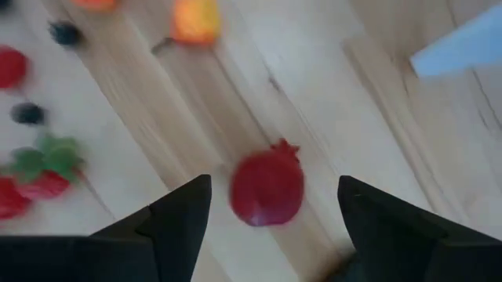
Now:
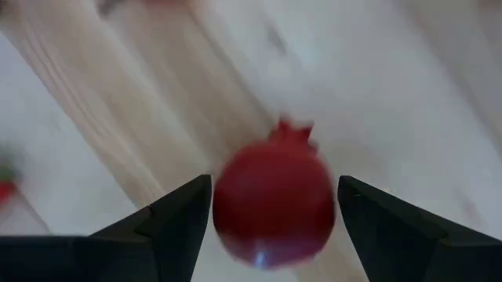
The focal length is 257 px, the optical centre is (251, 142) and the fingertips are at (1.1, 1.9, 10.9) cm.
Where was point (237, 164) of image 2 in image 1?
[245, 167]
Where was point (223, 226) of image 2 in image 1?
[234, 202]
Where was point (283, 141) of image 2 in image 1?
[279, 154]
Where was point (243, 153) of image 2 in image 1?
[250, 160]
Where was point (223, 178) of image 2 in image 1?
[235, 175]
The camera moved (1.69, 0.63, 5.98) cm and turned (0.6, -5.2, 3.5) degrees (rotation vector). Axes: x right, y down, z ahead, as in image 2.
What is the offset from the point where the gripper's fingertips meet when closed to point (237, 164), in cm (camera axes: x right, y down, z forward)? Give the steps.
In image 1: (245, 167)
Lens distortion: small
Corrected for the turn = (245, 167) rotated by (-0.6, 5.2, -3.5) degrees = (270, 169)
Parallax in x = 270 − 237 = 33 px
Pixels from centre = 270 − 251 = 19 px
Depth = (focal length × move right − pixels from centre × move ahead) / parallax = (257 × 1.69 − 19 × 5.98) / 33 = (434.33 − 113.62) / 33 = 320.71 / 33 = 9.7 cm
Right of the camera = (x − centre x) × depth / focal length = (237 − 251) × 9.7 / 257 = -0.5 cm
Down from the camera = (y − centre y) × depth / focal length = (164 − 142) × 9.7 / 257 = 0.8 cm
From the fingertips = (right, down, depth) − fingertips = (-0.5, 0.8, 9.7) − (1.1, 1.9, 10.9) = (-1.6, -1.1, -1.2) cm
Would closing now pinch that exact spot? maybe
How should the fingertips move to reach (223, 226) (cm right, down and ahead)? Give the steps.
In image 1: (234, 202)
Lens distortion: small
Corrected for the turn = (234, 202) rotated by (-0.6, 5.2, -3.5) degrees = (261, 205)
Parallax in x = 261 − 223 = 38 px
Pixels from centre = 261 − 251 = 10 px
Depth = (focal length × move right − pixels from centre × move ahead) / parallax = (257 × 1.69 − 10 × 5.98) / 38 = (434.33 − 59.8) / 38 = 374.53 / 38 = 9.9 cm
Right of the camera = (x − centre x) × depth / focal length = (223 − 251) × 9.9 / 257 = -1.1 cm
Down from the camera = (y − centre y) × depth / focal length = (226 − 142) × 9.9 / 257 = 3.2 cm
From the fingertips = (right, down, depth) − fingertips = (-1.1, 3.2, 9.9) − (1.1, 1.9, 10.9) = (-2.2, 1.3, -1.0) cm
Would closing now pinch that exact spot? maybe
